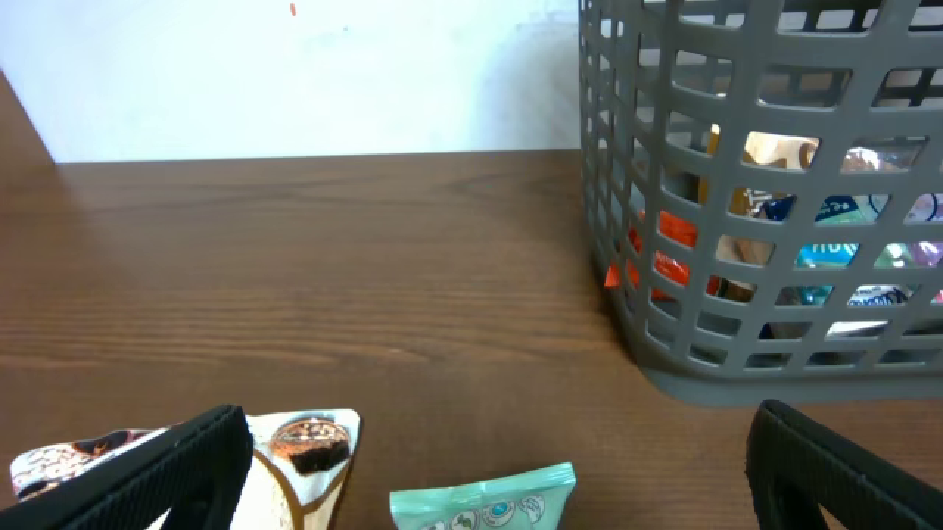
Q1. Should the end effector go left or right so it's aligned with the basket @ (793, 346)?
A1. Right.

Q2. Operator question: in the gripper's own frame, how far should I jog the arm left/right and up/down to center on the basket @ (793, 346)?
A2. 6.2 inches to the right, 2.6 inches down.

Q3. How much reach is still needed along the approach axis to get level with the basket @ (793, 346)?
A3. 4.8 inches.

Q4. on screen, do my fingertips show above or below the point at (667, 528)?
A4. Above.

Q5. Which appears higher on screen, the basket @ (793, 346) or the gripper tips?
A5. The basket @ (793, 346).

